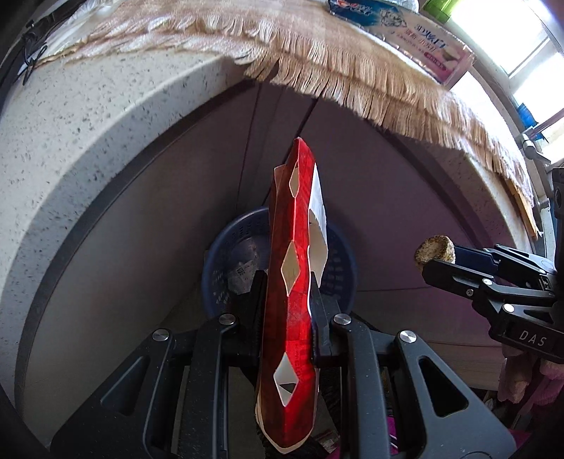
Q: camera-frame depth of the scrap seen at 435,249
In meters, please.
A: 0.130 m or so.
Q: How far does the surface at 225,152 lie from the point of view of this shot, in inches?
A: The surface at 225,152 sits about 9.6 in away.
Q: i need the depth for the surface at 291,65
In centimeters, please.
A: Roughly 10.8 cm.
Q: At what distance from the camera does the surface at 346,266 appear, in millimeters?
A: Its depth is about 360 mm.
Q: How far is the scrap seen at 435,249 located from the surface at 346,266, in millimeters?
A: approx 237 mm
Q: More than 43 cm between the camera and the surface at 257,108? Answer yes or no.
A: No
